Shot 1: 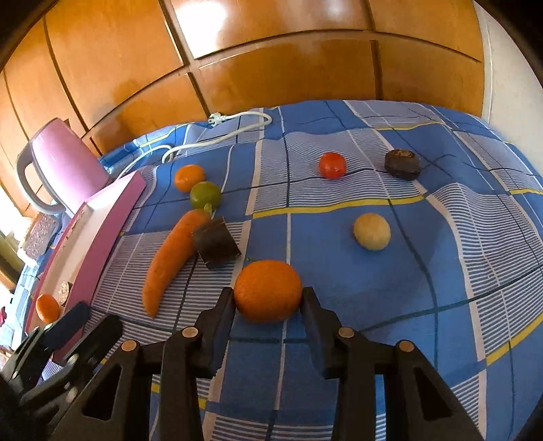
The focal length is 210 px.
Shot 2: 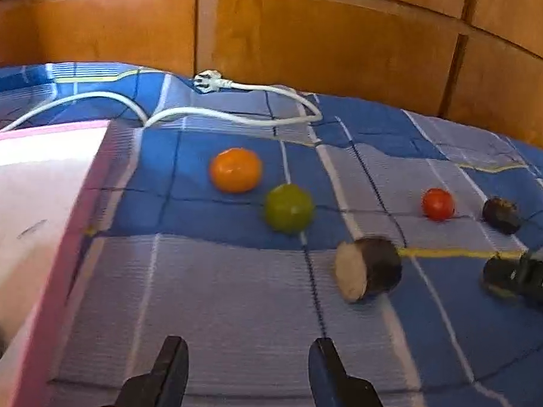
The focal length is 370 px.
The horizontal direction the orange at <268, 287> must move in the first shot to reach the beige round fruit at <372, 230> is right.
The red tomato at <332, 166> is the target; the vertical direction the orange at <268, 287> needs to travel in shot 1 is up.
